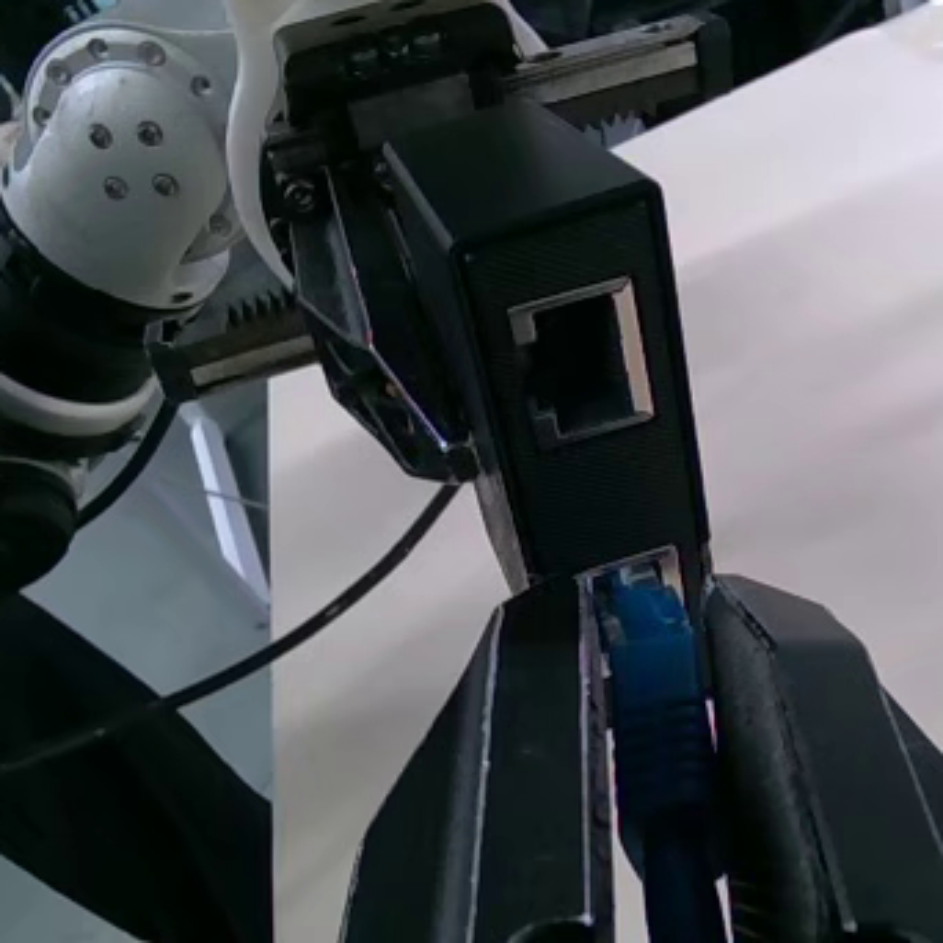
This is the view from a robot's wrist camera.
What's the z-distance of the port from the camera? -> 11.2cm
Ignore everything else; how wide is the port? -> 1.2cm
